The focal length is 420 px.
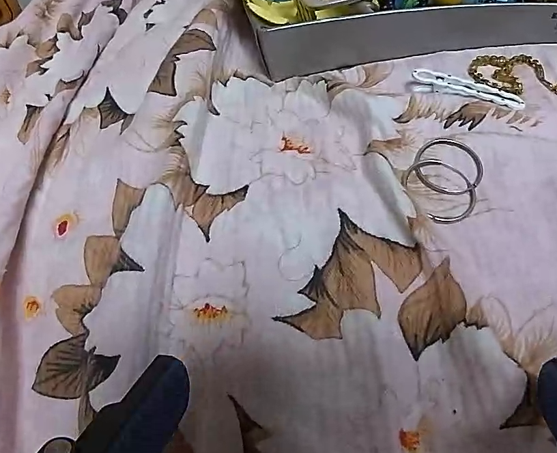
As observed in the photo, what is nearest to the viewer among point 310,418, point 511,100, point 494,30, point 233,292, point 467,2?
point 310,418

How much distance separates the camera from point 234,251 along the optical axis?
0.153m

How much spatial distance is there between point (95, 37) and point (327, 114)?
0.192m

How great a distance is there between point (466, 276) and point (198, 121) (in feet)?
0.425

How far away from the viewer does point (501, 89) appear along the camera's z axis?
18.5cm

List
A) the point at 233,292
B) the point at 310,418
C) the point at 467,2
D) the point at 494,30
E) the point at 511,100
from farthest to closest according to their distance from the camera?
the point at 467,2 > the point at 494,30 > the point at 511,100 > the point at 233,292 > the point at 310,418

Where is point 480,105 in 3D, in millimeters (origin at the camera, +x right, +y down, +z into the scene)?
(93, -59, 177)

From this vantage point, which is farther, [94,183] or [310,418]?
[94,183]

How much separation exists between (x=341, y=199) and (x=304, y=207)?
1.4 cm

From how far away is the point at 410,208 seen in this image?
0.499 feet

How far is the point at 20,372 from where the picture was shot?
139 mm

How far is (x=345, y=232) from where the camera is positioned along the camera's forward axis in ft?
0.494

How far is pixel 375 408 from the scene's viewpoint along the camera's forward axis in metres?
0.115

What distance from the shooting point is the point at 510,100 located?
7.01 inches

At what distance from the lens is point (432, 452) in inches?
4.07

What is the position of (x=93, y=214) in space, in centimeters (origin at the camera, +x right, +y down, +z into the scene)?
(-8.2, -0.6, 17.2)

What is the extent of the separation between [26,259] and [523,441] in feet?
0.676

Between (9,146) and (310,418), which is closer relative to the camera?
(310,418)

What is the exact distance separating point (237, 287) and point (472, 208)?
9.2 cm

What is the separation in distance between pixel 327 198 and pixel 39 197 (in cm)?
14.0

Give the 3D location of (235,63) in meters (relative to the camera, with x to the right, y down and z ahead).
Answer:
(-0.027, -0.091, 0.224)

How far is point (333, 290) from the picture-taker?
0.139m

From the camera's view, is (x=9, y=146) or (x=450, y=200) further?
(x=9, y=146)
